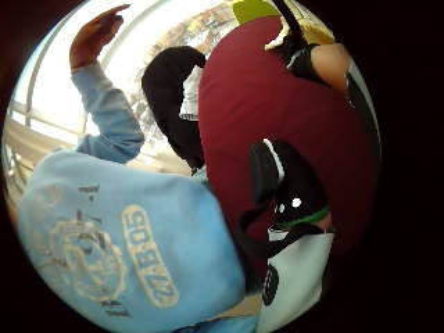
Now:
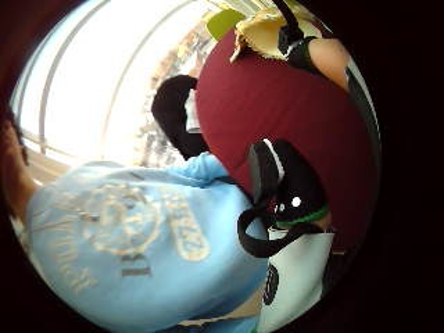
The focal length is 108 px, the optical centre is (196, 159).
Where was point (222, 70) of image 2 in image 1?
[248, 56]
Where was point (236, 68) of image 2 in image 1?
[272, 63]
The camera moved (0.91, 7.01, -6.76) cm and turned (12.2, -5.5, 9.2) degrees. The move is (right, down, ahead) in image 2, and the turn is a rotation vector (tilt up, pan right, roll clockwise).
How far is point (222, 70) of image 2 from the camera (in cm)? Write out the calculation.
Same point in image 1: (248, 56)
Lens distortion: too large to triangulate
Depth ~ 22.3 cm
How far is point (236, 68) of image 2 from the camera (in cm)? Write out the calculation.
Same point in image 1: (272, 63)
Lens distortion: too large to triangulate
Depth ~ 18.5 cm
